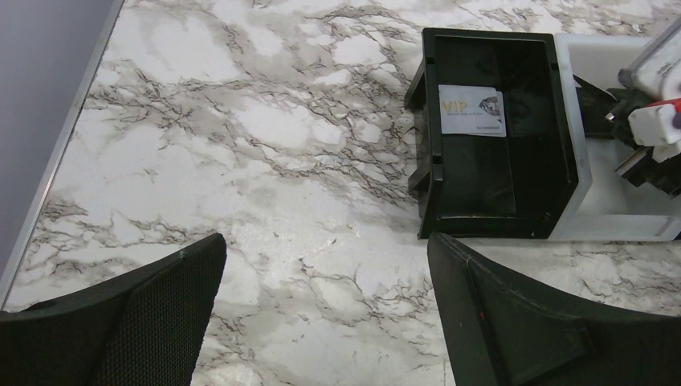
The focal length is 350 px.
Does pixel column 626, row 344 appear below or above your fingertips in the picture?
In the picture, pixel column 626, row 344 is below the fingertips.
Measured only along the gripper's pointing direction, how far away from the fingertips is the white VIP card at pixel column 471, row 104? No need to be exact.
23 cm from the fingertips.
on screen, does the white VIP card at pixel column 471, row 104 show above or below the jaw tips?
The white VIP card at pixel column 471, row 104 appears above the jaw tips in the photo.
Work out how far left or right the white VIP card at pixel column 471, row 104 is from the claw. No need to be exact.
15 cm right or so.
